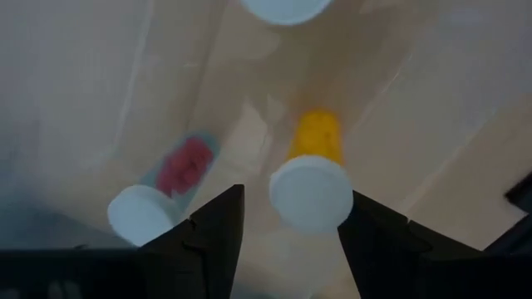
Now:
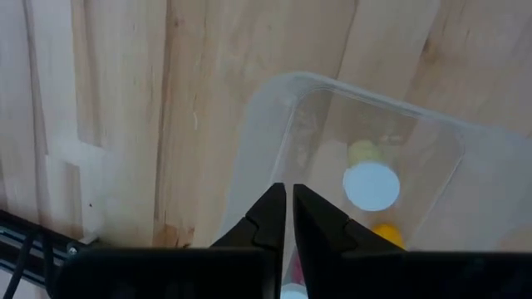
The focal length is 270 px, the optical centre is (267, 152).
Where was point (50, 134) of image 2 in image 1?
out of view
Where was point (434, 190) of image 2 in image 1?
[394, 83]
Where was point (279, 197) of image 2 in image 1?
on the gripper
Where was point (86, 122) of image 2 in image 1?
out of view
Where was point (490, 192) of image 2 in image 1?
[464, 94]
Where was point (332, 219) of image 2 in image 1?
on the gripper
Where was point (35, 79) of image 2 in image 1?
out of view
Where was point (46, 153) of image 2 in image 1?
out of view
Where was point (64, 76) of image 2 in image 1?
out of view
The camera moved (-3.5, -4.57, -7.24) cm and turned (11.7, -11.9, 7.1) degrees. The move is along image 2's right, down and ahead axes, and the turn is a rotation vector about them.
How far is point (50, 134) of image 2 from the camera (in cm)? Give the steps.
Match in image 1: out of view, so can't triangulate
Depth by eye: about 27.7 cm
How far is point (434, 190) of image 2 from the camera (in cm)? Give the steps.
Match in image 1: (394, 83)
Lens distortion: small
With the camera's turn undone = (394, 83) rotated by (-11.7, 11.9, -7.1) degrees = (457, 115)
Parallax in y = 115 - 190 = -75 px
Pixels from centre = 115 - 152 = -37 px
Depth = (focal length * move down - pixels from centre * move ahead) / parallax = (270 * (-4.57) - (-37) * (-7.24)) / (-75) = (-1233.9 - 267.88) / (-75) = -1501.78 / (-75) = 20.0 cm
